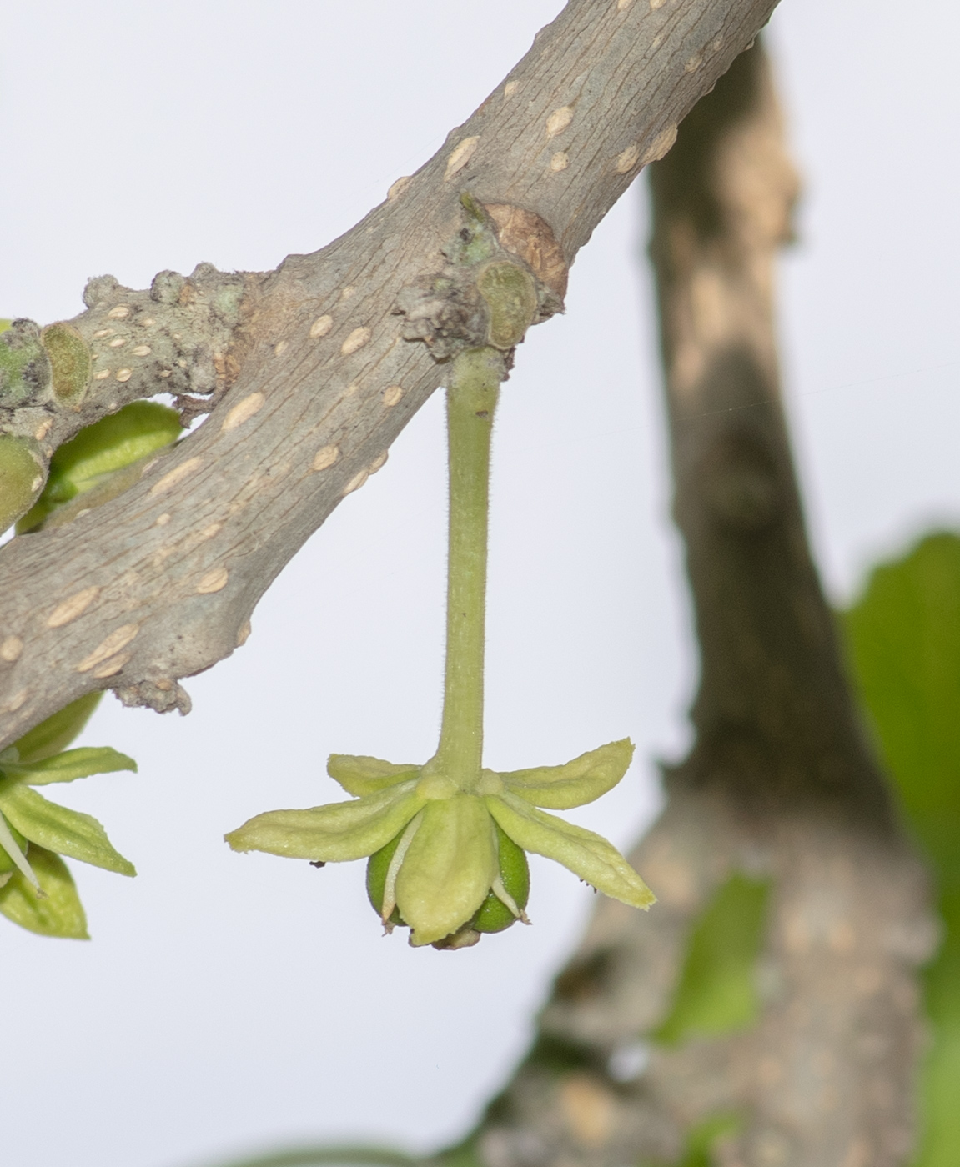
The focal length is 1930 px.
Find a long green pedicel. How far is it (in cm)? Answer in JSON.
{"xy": [467, 562], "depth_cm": 10.0}
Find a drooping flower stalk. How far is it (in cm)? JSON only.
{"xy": [453, 796], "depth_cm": 10.2}
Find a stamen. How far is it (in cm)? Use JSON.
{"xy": [394, 869], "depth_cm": 10.2}
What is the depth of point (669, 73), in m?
0.109
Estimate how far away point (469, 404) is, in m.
0.100
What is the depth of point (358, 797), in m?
0.106
